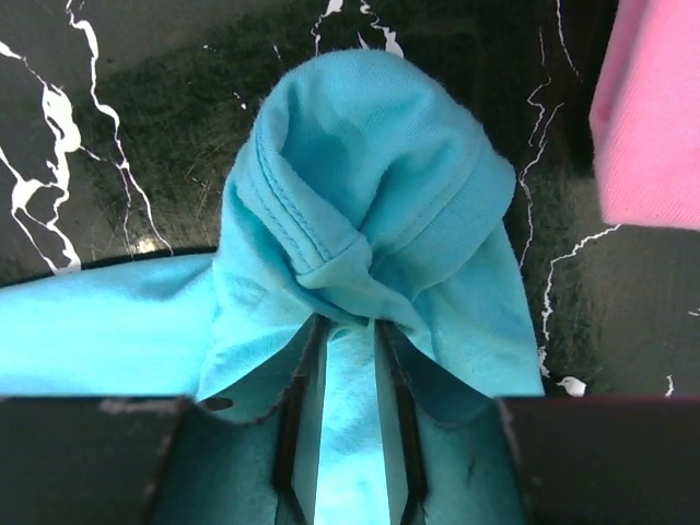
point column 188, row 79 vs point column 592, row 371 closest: Point column 188, row 79
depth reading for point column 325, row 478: 18.3cm
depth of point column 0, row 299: 17.1cm
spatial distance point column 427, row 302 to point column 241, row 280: 6.1cm
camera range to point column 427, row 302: 13.8cm
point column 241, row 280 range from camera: 13.9cm
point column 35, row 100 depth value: 13.9cm
